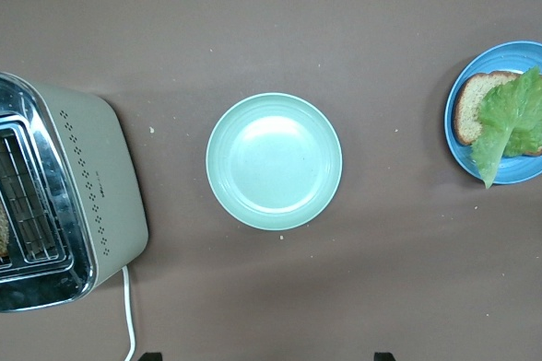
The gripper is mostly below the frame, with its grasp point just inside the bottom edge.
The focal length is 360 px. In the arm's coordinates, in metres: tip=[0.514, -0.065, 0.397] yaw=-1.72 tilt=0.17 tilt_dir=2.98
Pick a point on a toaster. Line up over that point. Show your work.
Toaster: pixel (71, 220)
Where the gripper would land: (285, 200)
Error right in the picture ≈ -0.223 m
Error up in the picture ≈ 0.016 m (measured parallel to the ground, though from here the point appears below the landing spot)
Picture right, in the arm's axes = (cos(yaw), sin(yaw)) = (cos(-1.72), sin(-1.72)) = (-0.149, -0.989)
Picture up, in the arm's axes = (-sin(yaw), cos(yaw)) = (0.989, -0.149)
Move = error right · picture right + error up · picture up = -0.223 · (-0.149, -0.989) + 0.016 · (0.989, -0.149) = (0.049, 0.218) m
New position = tip + move = (0.514, -0.065) + (0.049, 0.218) = (0.563, 0.153) m
Length of the move = √(0.049² + 0.218²) = 0.223 m
Already lined up (within 0.02 m)? 0.223 ≥ 0.02, so no
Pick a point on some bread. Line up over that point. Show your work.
Bread: pixel (1, 221)
Where the gripper would land: (285, 200)
Error right in the picture ≈ -0.302 m
Error up in the picture ≈ 0.015 m (measured parallel to the ground, though from here the point appears below the landing spot)
Picture right, in the arm's axes = (cos(yaw), sin(yaw)) = (cos(-1.72), sin(-1.72)) = (-0.149, -0.989)
Picture up, in the arm's axes = (-sin(yaw), cos(yaw)) = (0.989, -0.149)
Move = error right · picture right + error up · picture up = -0.302 · (-0.149, -0.989) + 0.015 · (0.989, -0.149) = (0.060, 0.296) m
New position = tip + move = (0.514, -0.065) + (0.060, 0.296) = (0.574, 0.231) m
Length of the move = √(0.060² + 0.296²) = 0.302 m
Already lined up (within 0.02 m)? 0.302 ≥ 0.02, so no
